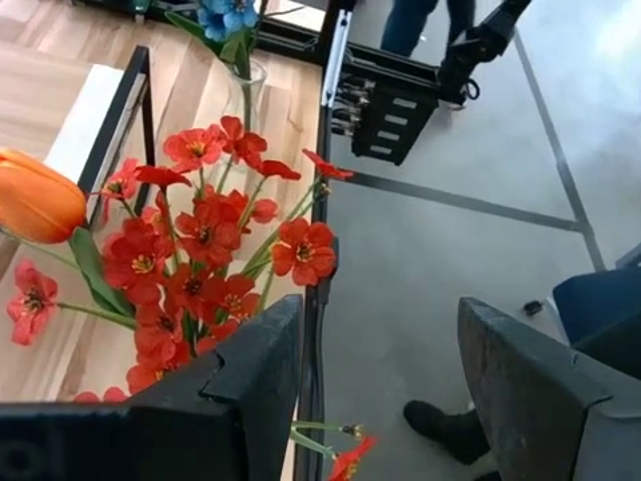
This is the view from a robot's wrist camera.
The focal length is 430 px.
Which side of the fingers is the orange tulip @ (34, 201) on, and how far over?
141 mm left.
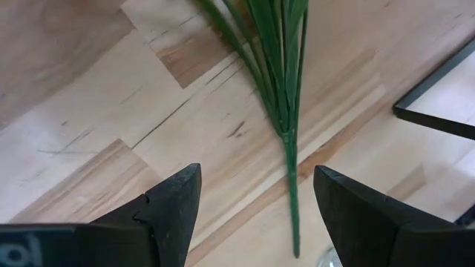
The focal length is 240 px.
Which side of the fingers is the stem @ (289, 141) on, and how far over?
22 mm right.
